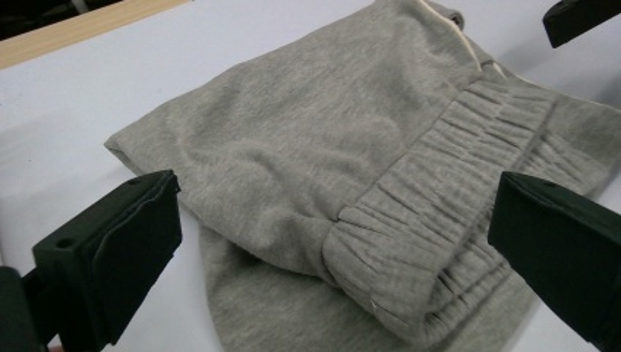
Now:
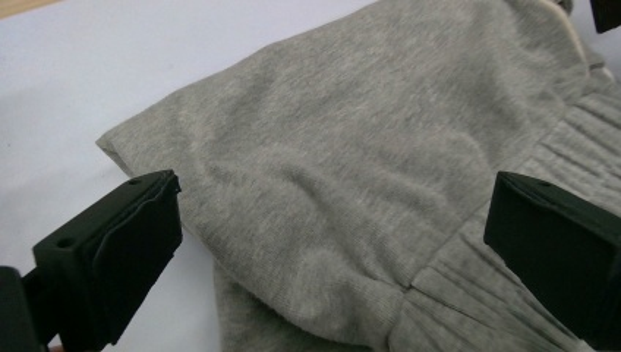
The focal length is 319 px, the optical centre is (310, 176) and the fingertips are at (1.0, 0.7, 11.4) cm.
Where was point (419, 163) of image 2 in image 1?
[351, 141]
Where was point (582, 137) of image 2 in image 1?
[467, 110]
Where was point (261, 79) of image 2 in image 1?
[230, 91]
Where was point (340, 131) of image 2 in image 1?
[294, 126]
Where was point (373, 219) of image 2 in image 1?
[317, 183]
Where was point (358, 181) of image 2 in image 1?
[307, 159]
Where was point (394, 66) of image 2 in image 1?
[336, 75]
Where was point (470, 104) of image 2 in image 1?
[389, 96]
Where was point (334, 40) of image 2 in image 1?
[287, 58]
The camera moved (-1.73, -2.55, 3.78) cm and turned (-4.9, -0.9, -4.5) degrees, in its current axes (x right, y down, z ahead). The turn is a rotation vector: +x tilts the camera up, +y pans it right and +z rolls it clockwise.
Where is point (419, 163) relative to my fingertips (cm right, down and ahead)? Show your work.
Same point in image 1: (351, 141)
Lens distortion: small
Without the rotation = (351, 141) rotated by (4.9, 0.9, 4.5) degrees = (360, 117)
Shift in x = 360 - 419 = -59 px
Pixels from centre = 360 - 310 = 50 px
Depth = (focal length * move right - pixels from centre * move ahead) / shift = (319 * (-1.73) - 50 * 3.78) / (-59) = (-551.87 - 189) / (-59) = -740.87 / (-59) = 12.6 cm
Right of the camera = (x - centre x) * depth / focal length = (419 - 310) * 12.6 / 319 = 4.3 cm
Down from the camera = (y - centre y) * depth / focal length = (163 - 176) * 12.6 / 319 = -0.5 cm
Offset = (right, down, depth) - fingertips = (4.3, -0.5, 12.6) - (1.0, 0.7, 11.4) = (3.3, -1.2, 1.2) cm
Between the fingers? no
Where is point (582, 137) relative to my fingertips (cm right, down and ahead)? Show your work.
Same point in image 1: (467, 110)
Lens distortion: small
Without the rotation = (467, 110) rotated by (4.9, 0.9, 4.5) degrees = (482, 94)
Shift in x = 482 - 582 = -100 px
Pixels from centre = 482 - 310 = 172 px
Depth = (focal length * move right - pixels from centre * move ahead) / shift = (319 * (-1.73) - 172 * 3.78) / (-100) = (-551.87 - 650.16) / (-100) = -1202.03 / (-100) = 12.0 cm
Right of the camera = (x - centre x) * depth / focal length = (582 - 310) * 12.0 / 319 = 10.2 cm
Down from the camera = (y - centre y) * depth / focal length = (137 - 176) * 12.0 / 319 = -1.5 cm
Offset = (right, down, depth) - fingertips = (10.2, -1.5, 12.0) - (1.0, 0.7, 11.4) = (9.2, -2.2, 0.6) cm
Between the fingers? no
